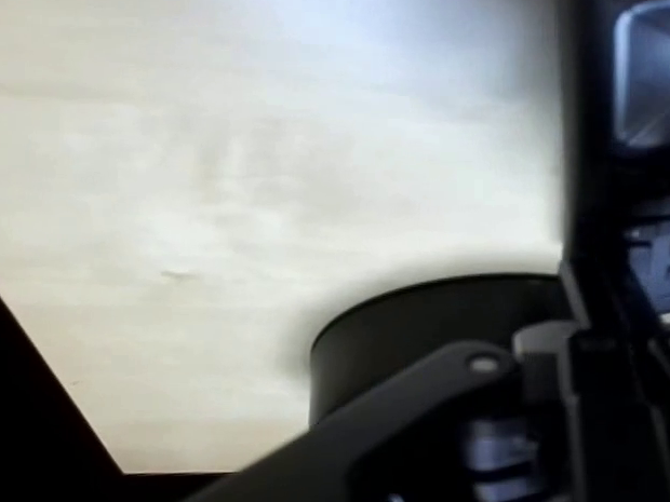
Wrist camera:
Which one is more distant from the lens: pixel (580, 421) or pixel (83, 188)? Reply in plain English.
Pixel (83, 188) is the more distant one.
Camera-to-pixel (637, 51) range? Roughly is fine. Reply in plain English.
About 4 inches from the camera.
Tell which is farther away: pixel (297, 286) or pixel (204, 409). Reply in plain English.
Pixel (204, 409) is further.
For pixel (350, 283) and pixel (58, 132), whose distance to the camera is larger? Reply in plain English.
pixel (350, 283)
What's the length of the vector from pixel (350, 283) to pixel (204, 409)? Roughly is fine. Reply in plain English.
Close to 5 inches.
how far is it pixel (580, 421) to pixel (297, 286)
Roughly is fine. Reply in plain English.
Close to 6 inches.
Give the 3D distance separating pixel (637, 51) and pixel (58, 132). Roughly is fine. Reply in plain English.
Close to 5 inches.
